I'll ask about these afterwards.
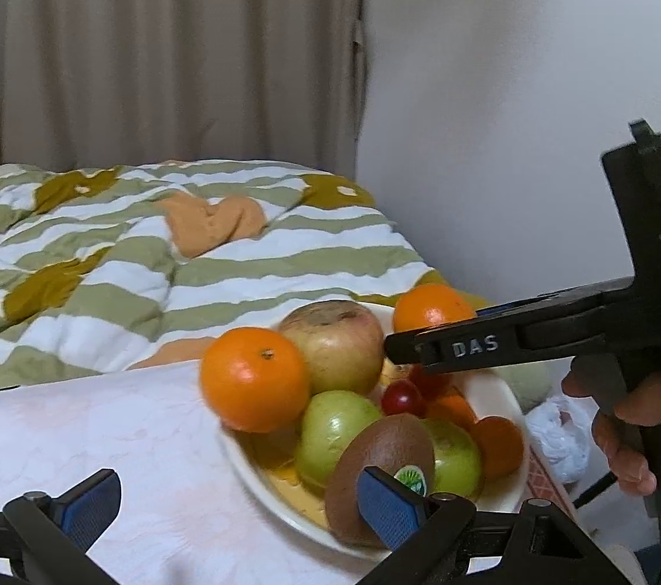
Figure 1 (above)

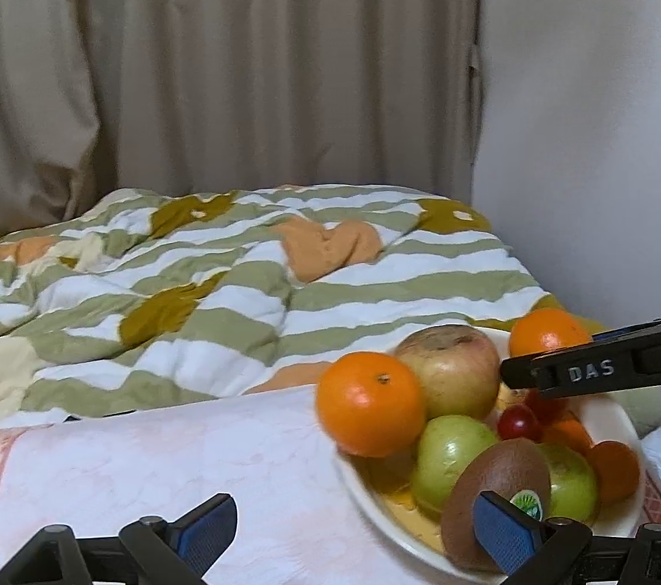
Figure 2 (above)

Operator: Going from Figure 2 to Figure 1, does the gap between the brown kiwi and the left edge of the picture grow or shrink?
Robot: shrink
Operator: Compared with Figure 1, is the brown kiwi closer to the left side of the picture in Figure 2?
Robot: no
